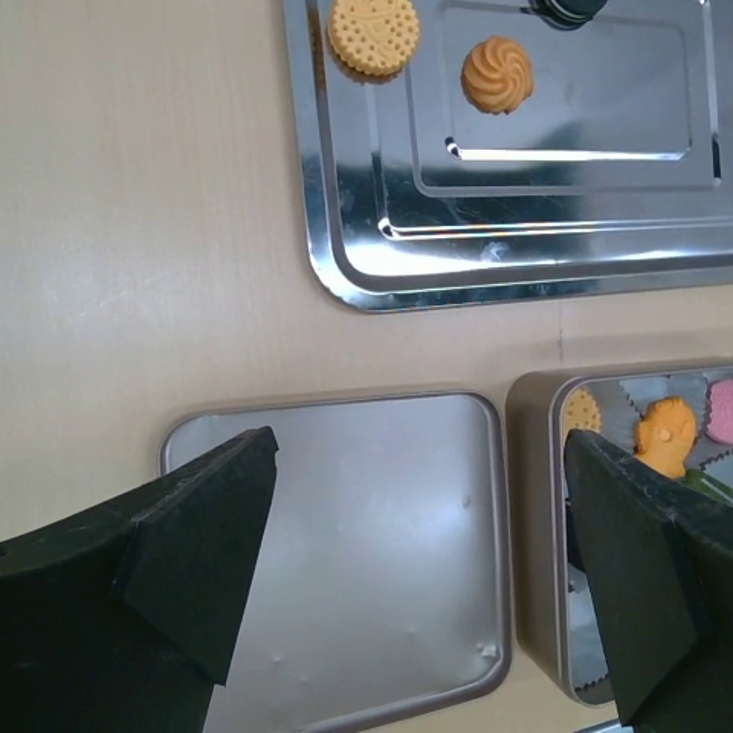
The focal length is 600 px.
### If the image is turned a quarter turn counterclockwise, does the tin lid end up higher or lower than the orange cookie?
Lower.

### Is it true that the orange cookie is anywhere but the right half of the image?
No.

